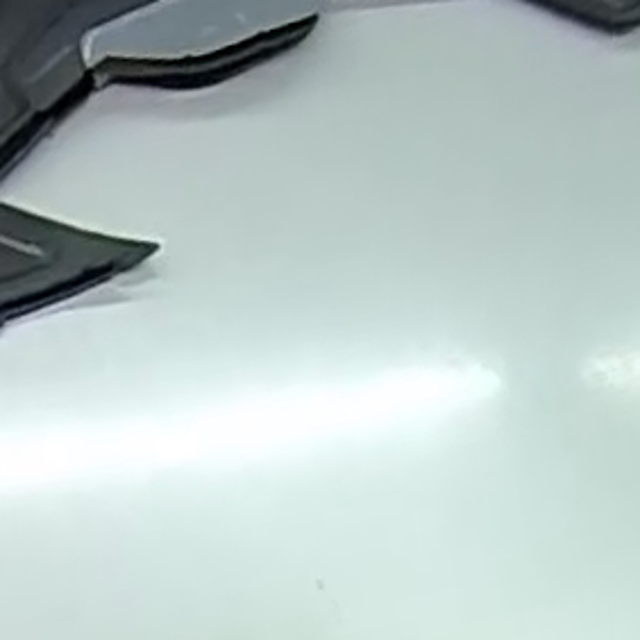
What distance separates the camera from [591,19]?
468mm

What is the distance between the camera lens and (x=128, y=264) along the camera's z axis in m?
0.38

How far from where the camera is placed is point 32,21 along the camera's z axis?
0.42 metres

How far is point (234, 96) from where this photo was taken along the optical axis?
43.3cm

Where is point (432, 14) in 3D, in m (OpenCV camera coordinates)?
(0.033, -0.091, 0.463)

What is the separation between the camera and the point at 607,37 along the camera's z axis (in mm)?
469

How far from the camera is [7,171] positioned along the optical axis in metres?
0.40

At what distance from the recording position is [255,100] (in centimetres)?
43.6

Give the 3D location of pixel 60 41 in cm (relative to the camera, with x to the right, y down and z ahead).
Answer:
(-7.0, -7.5, 41.5)

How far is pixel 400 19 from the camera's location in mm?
460

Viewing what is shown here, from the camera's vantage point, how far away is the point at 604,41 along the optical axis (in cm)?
46.8
